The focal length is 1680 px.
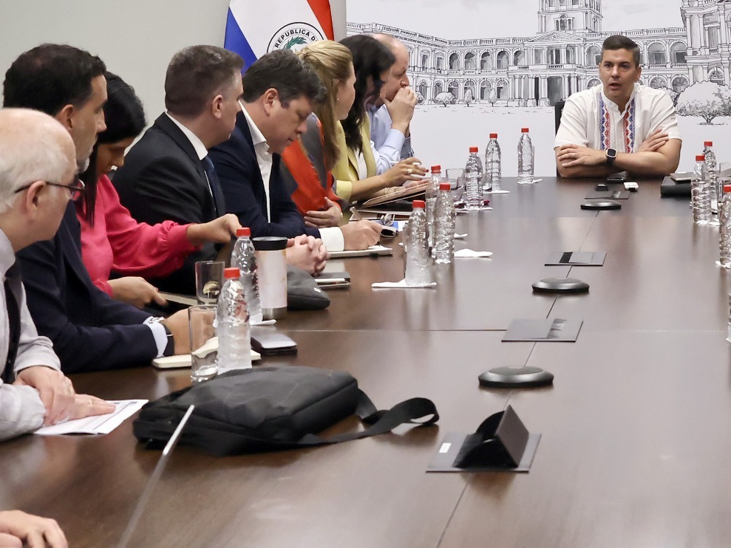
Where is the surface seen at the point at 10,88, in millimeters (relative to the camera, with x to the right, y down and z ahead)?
(-859, -452, 4206)

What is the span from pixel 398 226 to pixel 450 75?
9.61 ft

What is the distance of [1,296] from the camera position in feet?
9.92

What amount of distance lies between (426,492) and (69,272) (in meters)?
1.66

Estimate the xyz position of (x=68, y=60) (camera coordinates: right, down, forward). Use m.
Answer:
(-0.71, -0.51, 4.15)

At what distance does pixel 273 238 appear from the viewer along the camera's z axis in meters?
4.22

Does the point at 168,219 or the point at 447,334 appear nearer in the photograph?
the point at 447,334

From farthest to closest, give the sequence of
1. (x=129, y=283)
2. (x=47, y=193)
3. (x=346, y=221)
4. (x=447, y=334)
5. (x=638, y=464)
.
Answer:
(x=346, y=221), (x=129, y=283), (x=447, y=334), (x=47, y=193), (x=638, y=464)

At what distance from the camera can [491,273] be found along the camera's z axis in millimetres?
4746

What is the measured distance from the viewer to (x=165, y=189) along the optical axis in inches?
209

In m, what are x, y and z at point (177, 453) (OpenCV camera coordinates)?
(-0.30, 0.29, 2.77)

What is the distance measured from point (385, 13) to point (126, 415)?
5776 millimetres

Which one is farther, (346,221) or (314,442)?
(346,221)

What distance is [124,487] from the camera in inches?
100

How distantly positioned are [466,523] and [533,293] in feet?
6.87

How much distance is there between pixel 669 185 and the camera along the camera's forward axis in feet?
22.6

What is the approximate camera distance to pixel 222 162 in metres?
5.62

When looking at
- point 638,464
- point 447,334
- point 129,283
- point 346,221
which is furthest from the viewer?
point 346,221

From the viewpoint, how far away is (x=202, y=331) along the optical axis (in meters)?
3.47

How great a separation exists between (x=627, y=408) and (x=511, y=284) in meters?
1.56

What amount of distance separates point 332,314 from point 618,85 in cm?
402

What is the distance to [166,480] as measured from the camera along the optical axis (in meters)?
2.60

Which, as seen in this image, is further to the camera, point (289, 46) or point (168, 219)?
point (289, 46)
